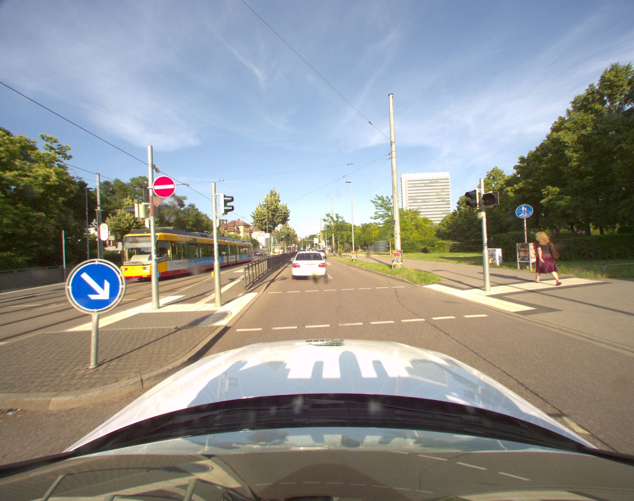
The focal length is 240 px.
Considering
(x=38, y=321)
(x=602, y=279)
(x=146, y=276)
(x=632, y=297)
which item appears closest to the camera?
(x=632, y=297)

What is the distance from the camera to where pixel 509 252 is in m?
15.1

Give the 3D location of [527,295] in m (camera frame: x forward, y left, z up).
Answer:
(6.35, -5.52, -1.23)

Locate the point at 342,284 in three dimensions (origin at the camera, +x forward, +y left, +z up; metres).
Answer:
(10.07, -0.88, -1.50)

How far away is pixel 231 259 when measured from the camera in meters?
27.9

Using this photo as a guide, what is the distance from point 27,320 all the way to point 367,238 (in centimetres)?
7208

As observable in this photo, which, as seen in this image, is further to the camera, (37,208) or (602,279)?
(37,208)

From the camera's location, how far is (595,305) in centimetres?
511

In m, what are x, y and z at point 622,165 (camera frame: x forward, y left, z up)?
(13.85, -17.58, 4.79)

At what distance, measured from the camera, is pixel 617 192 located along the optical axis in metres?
15.1

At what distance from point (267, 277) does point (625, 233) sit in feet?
66.7

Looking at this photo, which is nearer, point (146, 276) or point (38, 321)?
point (38, 321)

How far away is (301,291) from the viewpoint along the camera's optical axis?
28.8ft

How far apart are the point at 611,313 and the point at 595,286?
9.66 feet

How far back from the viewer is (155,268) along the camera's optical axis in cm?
1411

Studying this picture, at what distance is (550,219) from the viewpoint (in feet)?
67.9

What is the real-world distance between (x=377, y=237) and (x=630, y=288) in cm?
7049

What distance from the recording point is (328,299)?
7344 mm

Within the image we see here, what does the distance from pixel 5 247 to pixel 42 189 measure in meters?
5.31

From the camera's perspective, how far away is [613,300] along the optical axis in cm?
526

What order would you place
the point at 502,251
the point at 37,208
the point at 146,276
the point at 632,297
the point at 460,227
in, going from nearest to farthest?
the point at 632,297 < the point at 146,276 < the point at 502,251 < the point at 37,208 < the point at 460,227

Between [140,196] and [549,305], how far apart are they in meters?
48.5

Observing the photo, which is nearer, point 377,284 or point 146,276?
point 377,284
